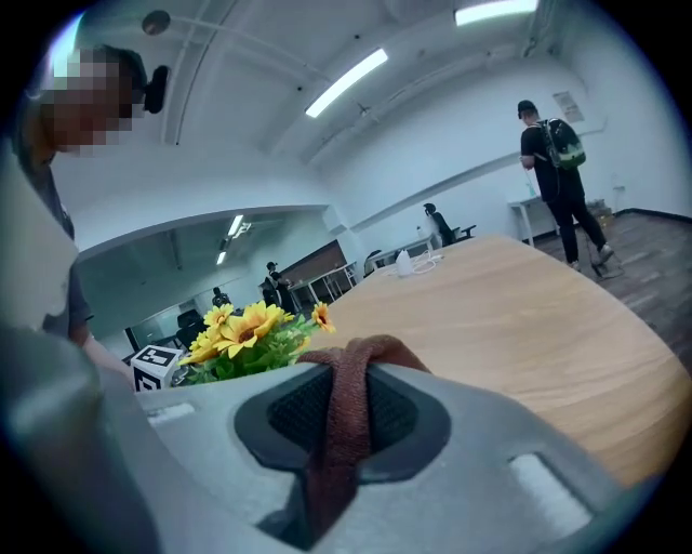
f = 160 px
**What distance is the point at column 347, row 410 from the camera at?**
9 centimetres

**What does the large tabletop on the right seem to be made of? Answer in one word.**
Wood

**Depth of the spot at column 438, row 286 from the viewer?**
43 centimetres

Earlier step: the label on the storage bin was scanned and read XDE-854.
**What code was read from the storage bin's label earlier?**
XDE-854

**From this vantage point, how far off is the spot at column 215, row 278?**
481 centimetres

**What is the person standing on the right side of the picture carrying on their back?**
A backpack

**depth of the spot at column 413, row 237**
292 centimetres

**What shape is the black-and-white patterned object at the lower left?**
A cube

